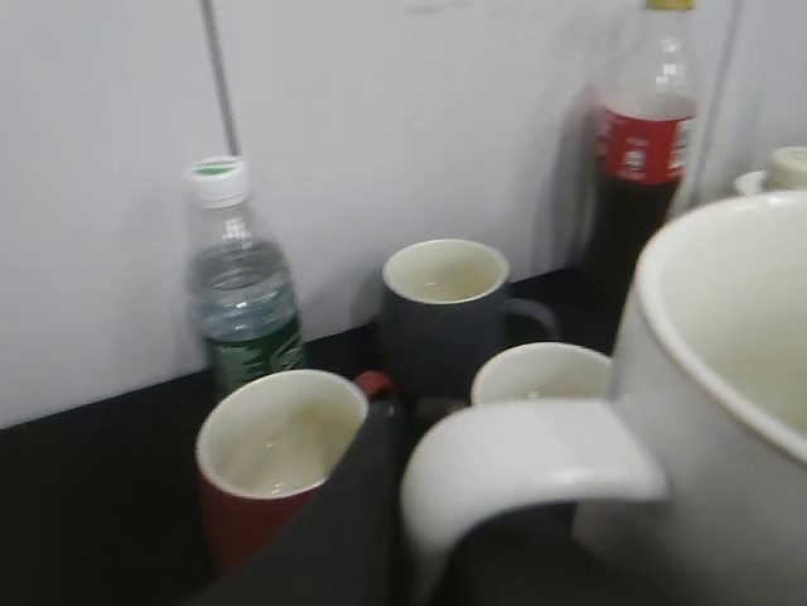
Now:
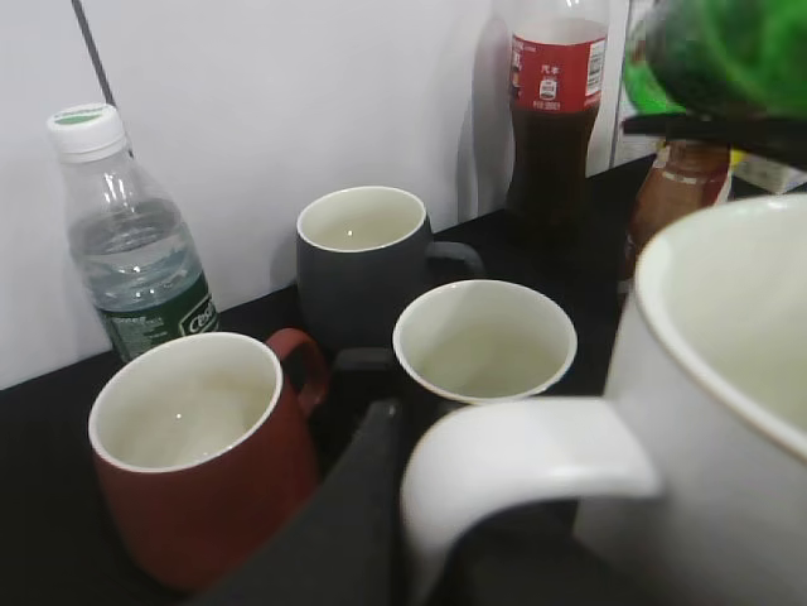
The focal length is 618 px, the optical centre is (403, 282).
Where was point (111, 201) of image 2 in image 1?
[228, 242]
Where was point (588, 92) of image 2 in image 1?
[671, 166]
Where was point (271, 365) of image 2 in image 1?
[357, 406]
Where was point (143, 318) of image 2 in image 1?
[243, 349]
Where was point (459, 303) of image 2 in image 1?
[532, 366]
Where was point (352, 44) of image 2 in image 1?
[449, 108]
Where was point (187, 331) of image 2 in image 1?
[280, 363]
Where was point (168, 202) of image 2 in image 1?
[276, 244]
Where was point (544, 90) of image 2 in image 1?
[628, 160]
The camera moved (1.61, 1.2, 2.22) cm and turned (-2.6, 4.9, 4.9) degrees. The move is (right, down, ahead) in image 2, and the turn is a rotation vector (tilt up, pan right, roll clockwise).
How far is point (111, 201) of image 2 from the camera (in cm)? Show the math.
In image 1: (228, 242)
Lens distortion: small
Corrected for the turn = (228, 242) rotated by (2.6, -4.9, -4.9) degrees = (165, 230)
Disparity in x = 165 - 111 = 54 px
Pixels from centre = 165 - 403 = -238 px
Depth = (focal length * move right - pixels from centre * move ahead) / disparity = (618 * 1.61 - (-238) * 2.22) / 54 = (994.98 - (-528.36)) / 54 = 1523.34 / 54 = 28.2 cm
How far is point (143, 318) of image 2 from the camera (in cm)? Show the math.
In image 1: (243, 349)
Lens distortion: small
Corrected for the turn = (243, 349) rotated by (2.6, -4.9, -4.9) degrees = (191, 338)
Disparity in x = 191 - 143 = 48 px
Pixels from centre = 191 - 403 = -212 px
Depth = (focal length * move right - pixels from centre * move ahead) / disparity = (618 * 1.61 - (-212) * 2.22) / 48 = (994.98 - (-470.64)) / 48 = 1465.62 / 48 = 30.5 cm
